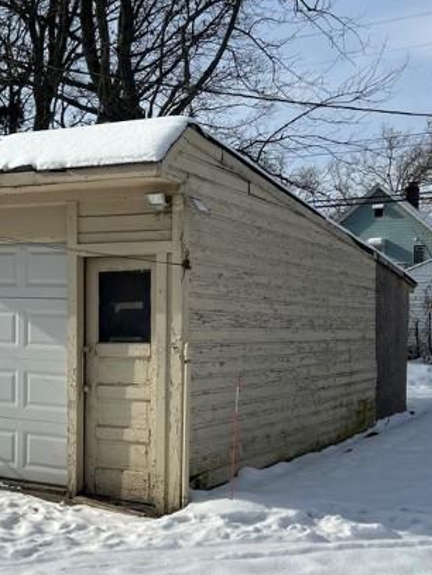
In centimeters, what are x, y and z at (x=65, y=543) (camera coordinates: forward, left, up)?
(496, 103, -175)

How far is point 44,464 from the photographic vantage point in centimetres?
645

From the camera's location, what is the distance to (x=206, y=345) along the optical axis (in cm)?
618

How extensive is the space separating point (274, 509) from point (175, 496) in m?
0.78

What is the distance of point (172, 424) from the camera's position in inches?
230

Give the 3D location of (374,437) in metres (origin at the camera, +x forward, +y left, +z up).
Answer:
(10.42, -2.24, -2.12)

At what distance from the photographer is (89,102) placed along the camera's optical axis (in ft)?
55.5

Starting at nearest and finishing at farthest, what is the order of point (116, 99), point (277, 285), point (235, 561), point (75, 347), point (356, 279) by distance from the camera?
1. point (235, 561)
2. point (75, 347)
3. point (277, 285)
4. point (356, 279)
5. point (116, 99)

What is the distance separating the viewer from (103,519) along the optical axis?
221 inches

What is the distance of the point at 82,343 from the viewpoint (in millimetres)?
6257

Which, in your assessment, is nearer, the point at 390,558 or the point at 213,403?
the point at 390,558

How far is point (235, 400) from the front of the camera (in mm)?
6654

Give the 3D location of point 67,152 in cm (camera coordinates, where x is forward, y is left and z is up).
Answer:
(588, 117, 105)

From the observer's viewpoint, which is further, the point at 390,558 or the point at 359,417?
the point at 359,417

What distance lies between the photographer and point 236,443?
261 inches

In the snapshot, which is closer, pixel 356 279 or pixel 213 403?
pixel 213 403

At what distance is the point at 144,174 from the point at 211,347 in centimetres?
161

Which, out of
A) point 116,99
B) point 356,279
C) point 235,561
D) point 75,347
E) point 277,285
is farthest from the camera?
point 116,99

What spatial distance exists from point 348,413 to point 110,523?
208 inches

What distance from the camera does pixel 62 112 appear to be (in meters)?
17.2

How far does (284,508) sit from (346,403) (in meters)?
4.47

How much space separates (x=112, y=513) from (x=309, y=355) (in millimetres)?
3543

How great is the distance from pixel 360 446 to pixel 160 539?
16.5ft
